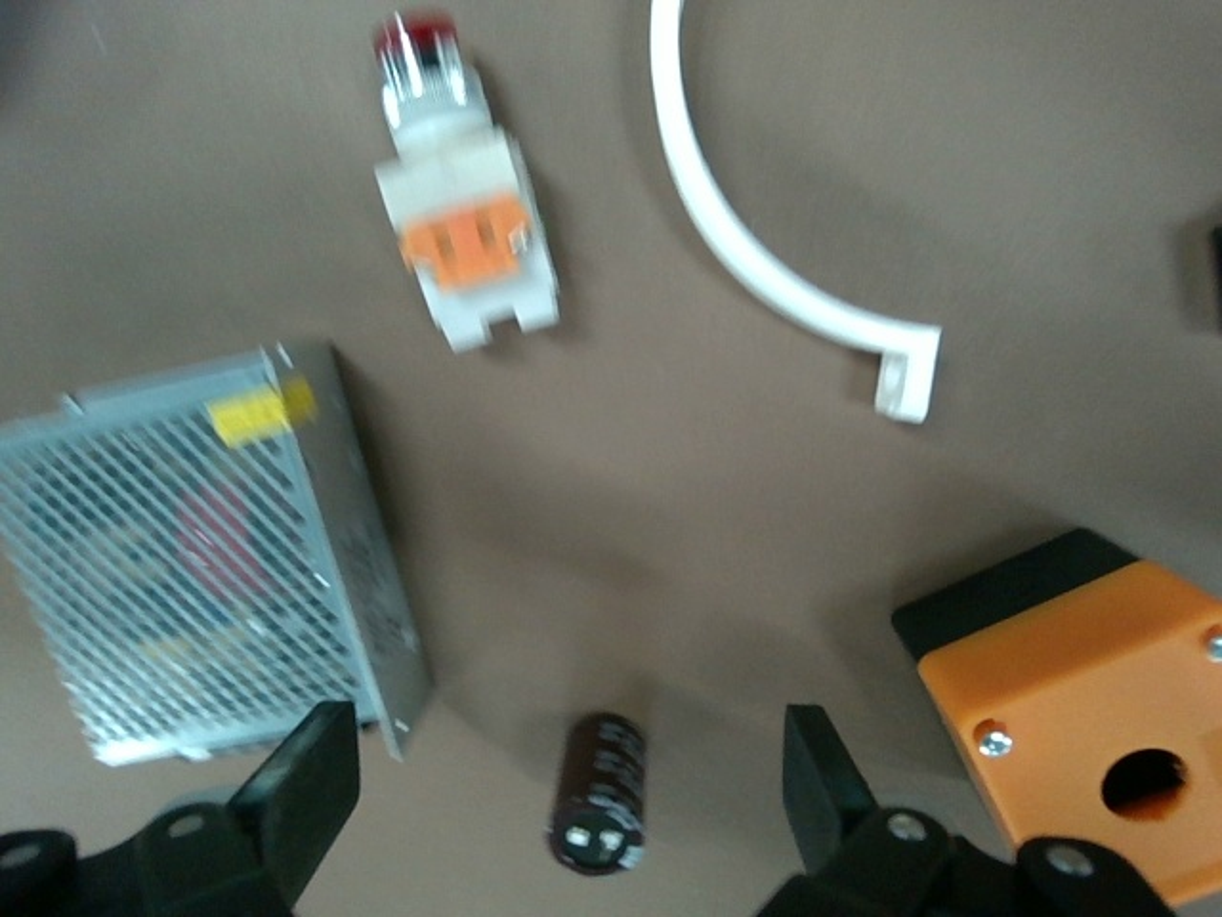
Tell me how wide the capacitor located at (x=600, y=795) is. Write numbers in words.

three centimetres

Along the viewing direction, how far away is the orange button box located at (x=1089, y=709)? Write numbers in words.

eighteen centimetres

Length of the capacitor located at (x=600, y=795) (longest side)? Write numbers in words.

five centimetres

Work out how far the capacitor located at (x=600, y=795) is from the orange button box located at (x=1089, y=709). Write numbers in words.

thirteen centimetres

